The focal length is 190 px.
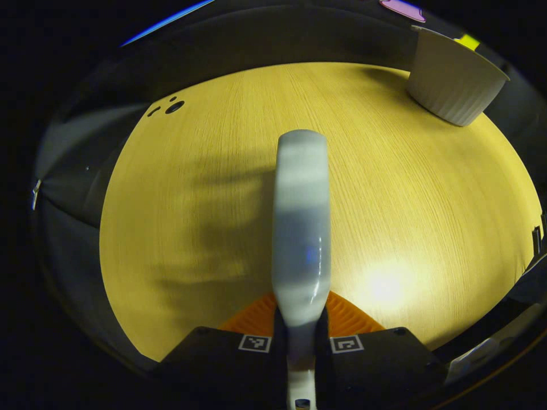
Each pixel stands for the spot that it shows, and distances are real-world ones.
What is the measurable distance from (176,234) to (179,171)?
0.10m

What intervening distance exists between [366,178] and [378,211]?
46 millimetres

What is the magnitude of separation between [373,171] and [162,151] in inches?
12.73

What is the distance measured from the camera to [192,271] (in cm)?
18.1

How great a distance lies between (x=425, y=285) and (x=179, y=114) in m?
0.50

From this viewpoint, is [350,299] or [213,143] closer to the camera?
[350,299]

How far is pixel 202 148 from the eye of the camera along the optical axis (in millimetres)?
243

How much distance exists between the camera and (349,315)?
88 millimetres

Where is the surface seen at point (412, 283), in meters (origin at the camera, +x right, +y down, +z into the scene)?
(0.146, 0.098, 0.135)

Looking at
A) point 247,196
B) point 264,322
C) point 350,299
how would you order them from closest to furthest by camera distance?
1. point 264,322
2. point 350,299
3. point 247,196

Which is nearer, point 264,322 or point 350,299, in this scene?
point 264,322

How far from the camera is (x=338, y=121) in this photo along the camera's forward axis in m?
0.23

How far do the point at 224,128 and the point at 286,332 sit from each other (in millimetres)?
287

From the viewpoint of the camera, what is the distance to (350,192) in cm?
18.5

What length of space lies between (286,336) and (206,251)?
135mm

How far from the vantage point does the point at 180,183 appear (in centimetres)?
22.8

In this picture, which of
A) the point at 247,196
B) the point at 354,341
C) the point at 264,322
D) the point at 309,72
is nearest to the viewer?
the point at 354,341

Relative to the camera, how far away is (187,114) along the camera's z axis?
286mm

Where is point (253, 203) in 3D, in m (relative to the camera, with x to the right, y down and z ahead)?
(-0.022, -0.002, 0.198)

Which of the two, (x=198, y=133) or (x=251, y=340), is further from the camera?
(x=198, y=133)

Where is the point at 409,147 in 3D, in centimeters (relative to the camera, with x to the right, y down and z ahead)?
(18.8, -9.4, 19.1)

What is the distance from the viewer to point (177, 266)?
18.6cm

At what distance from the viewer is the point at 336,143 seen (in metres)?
0.21
